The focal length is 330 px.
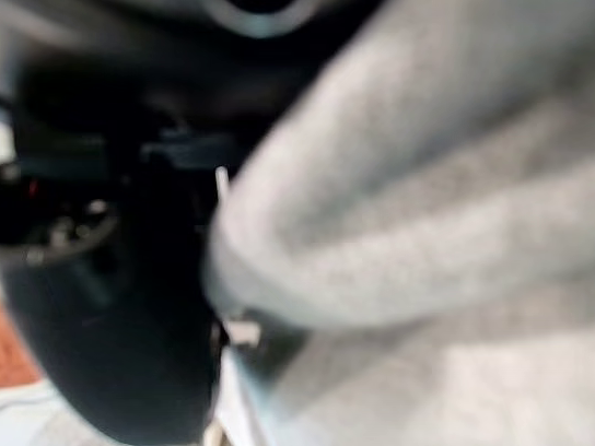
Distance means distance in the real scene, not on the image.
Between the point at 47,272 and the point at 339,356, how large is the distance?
0.064m

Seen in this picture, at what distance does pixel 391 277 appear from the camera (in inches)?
2.50

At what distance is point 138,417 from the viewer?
0.084 m

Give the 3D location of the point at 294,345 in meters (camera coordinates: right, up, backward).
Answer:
(-0.001, -0.032, -0.083)

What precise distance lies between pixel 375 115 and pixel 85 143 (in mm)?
58

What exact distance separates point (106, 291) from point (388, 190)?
6.2 cm

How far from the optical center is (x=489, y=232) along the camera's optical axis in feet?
0.190

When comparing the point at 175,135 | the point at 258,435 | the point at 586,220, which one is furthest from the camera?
the point at 258,435

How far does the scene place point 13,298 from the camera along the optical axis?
0.068m

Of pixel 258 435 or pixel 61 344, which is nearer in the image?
pixel 61 344

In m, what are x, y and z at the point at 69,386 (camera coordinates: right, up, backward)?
(-0.055, -0.040, -0.077)

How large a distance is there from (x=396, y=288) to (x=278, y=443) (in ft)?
0.180

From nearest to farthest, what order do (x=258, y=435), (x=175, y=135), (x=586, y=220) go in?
(x=586, y=220), (x=175, y=135), (x=258, y=435)

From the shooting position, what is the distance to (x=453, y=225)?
0.194 feet

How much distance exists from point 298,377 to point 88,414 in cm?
5.5

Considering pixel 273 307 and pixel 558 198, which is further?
pixel 273 307

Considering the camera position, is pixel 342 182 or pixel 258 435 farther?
pixel 258 435

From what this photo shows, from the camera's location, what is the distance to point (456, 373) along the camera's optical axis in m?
0.065

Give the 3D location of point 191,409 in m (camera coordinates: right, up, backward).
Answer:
(-0.030, -0.052, -0.090)

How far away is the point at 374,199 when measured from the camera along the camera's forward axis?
0.209ft

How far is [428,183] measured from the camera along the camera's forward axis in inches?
2.43

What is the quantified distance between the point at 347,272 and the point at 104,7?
2.45 inches

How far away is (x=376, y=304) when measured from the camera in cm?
6.6
